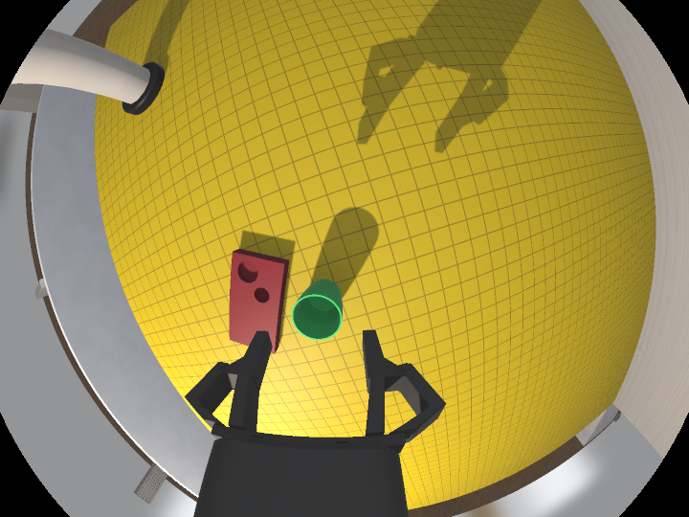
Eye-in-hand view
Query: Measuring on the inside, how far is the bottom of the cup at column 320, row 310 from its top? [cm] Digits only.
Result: 5.4
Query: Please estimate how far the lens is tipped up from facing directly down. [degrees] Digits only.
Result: 13
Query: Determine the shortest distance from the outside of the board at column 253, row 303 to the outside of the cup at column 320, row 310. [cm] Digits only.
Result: 2.4
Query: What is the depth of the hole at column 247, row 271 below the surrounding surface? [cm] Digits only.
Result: 0.9
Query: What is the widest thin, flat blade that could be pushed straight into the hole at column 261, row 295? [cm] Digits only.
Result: 1.8
